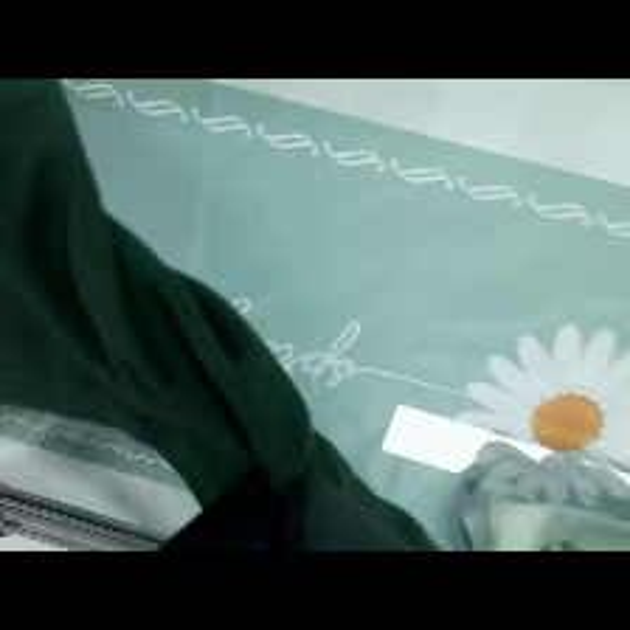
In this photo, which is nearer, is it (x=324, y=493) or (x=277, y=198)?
(x=324, y=493)

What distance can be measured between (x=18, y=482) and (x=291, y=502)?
1.346 ft

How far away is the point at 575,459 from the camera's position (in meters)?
0.410

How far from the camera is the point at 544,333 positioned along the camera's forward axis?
376 millimetres

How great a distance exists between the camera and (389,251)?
14.53 inches

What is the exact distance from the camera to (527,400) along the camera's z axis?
399 millimetres

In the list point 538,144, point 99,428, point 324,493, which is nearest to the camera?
point 324,493

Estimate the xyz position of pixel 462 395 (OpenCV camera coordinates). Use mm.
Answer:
(119, 28, 405)

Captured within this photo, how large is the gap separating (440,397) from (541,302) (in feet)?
0.279

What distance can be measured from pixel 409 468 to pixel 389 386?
66 millimetres

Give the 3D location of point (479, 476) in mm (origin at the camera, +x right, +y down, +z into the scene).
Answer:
(136, 84, 426)

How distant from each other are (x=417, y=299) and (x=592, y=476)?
6.46 inches

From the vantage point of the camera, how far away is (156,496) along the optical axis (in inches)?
19.59

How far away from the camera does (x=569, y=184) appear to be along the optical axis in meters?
0.336

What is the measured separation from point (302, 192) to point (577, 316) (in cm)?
17.2

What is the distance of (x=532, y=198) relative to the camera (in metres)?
0.342

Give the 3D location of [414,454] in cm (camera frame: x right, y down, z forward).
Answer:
(9.5, 7.0, 43.5)

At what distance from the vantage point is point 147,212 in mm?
382

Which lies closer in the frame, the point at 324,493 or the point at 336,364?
the point at 324,493

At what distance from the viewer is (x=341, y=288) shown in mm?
384

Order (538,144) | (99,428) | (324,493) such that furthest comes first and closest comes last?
1. (99,428)
2. (538,144)
3. (324,493)

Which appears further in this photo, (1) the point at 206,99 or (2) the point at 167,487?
(2) the point at 167,487

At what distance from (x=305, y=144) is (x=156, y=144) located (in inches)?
3.32
